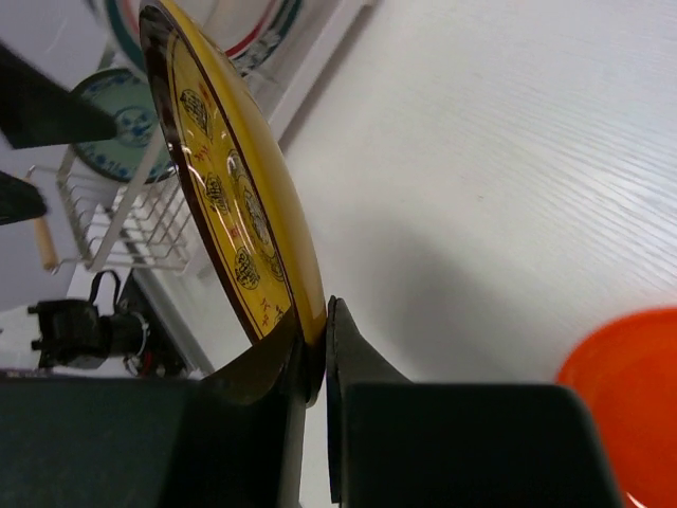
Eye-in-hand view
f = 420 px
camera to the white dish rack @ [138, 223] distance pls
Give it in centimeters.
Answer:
65.7
